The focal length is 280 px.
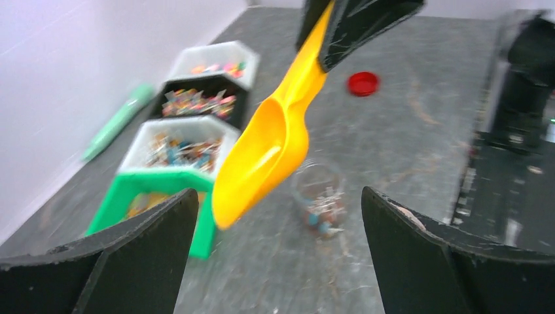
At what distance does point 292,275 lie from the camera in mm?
394

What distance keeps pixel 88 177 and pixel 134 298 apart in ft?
2.097

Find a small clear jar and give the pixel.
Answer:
[321, 199]

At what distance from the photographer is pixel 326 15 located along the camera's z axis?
0.197m

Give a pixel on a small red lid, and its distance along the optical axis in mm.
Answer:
[362, 84], 580 mm

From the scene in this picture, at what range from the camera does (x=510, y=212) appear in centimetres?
37.7

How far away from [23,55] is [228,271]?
54.5 cm

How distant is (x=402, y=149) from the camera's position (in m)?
0.476

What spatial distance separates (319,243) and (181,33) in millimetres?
679

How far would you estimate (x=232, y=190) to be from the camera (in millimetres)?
249

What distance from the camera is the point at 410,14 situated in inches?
7.60

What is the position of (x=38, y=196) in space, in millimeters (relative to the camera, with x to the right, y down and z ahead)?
(-512, 81, 590)

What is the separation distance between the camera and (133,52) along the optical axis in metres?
0.682

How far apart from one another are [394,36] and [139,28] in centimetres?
61.1

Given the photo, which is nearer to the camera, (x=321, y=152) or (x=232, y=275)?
(x=232, y=275)

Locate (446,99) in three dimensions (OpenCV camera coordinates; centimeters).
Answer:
(30.4, -10.9, 51.8)

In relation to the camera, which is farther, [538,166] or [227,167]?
[538,166]

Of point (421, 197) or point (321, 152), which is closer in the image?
point (421, 197)

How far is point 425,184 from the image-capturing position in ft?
1.411
